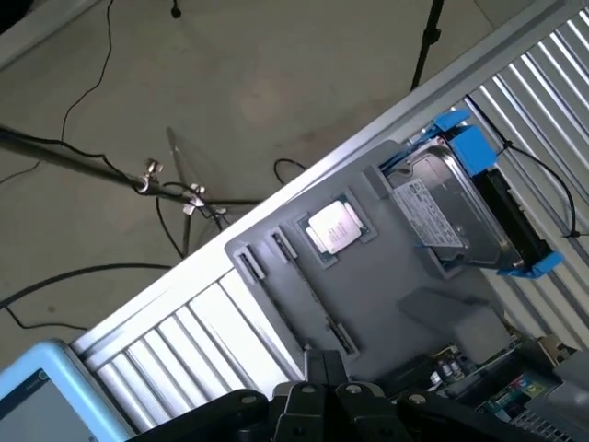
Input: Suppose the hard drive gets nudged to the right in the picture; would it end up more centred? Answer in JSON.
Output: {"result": "no"}
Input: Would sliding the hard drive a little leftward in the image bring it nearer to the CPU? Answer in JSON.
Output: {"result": "yes"}
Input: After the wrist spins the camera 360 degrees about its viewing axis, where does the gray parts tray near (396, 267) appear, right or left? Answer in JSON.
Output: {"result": "right"}
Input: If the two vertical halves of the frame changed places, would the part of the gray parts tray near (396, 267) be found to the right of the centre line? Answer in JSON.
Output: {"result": "no"}
